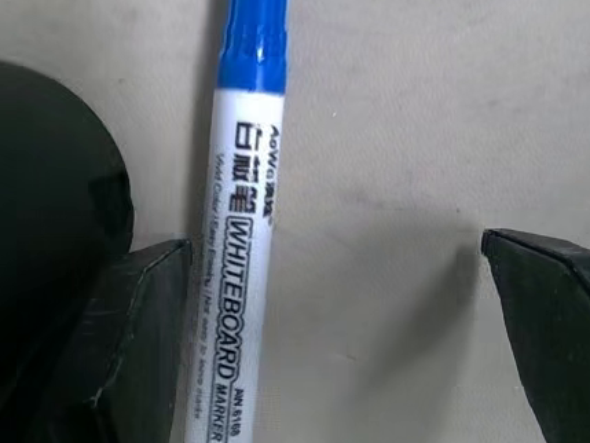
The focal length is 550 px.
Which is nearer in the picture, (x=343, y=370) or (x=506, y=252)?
(x=506, y=252)

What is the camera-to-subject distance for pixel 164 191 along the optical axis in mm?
111

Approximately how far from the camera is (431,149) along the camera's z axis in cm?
10.7

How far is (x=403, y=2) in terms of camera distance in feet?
0.330

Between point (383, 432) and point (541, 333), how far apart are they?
4.9 centimetres

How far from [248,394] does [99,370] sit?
0.176 ft

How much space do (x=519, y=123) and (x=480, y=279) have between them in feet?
0.107

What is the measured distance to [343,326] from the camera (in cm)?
11.6

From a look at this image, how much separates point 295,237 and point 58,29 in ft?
0.205

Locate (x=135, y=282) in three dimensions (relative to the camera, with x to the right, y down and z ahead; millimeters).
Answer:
(-23, 9, 78)

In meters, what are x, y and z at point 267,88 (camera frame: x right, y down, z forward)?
(-0.005, -0.024, 0.099)

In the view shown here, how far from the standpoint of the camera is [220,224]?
104mm

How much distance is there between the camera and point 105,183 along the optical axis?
9.9 centimetres

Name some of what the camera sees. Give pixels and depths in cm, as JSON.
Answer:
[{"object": "white marker", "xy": [241, 230], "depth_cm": 10.4}]

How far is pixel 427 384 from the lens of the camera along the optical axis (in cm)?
11.9

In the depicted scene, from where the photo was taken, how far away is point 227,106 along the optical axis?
9.9 cm
